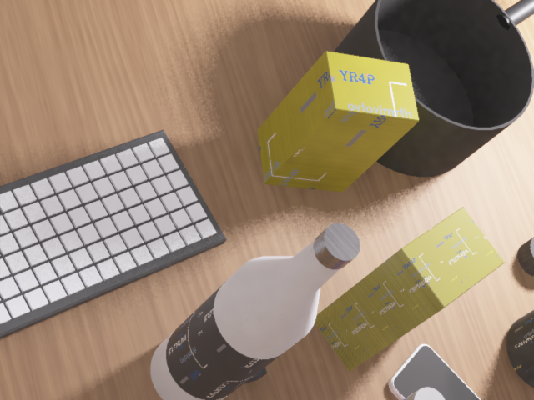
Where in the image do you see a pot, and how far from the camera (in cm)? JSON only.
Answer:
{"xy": [450, 74], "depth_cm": 144.4}

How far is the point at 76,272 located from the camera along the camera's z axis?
1110mm

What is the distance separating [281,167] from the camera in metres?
1.230

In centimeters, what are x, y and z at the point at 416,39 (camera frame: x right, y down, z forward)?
(17.7, -19.0, 144.5)

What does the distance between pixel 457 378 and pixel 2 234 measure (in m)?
0.482

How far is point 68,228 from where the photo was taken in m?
1.122

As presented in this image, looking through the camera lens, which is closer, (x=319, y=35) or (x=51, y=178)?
(x=51, y=178)

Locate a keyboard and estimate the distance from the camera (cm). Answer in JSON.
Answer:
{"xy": [97, 228], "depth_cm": 113.8}

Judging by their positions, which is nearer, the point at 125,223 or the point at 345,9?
the point at 125,223

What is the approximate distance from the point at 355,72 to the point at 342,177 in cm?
14.3

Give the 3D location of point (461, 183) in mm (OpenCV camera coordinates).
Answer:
(220, -18, 1381)

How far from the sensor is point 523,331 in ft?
4.183

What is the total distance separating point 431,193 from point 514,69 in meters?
0.169

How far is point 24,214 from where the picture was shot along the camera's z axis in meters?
1.113

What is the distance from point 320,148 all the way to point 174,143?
150 mm

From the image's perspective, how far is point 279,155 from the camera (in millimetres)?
1233

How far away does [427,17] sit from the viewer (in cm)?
141.3

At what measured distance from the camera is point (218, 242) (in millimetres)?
1191
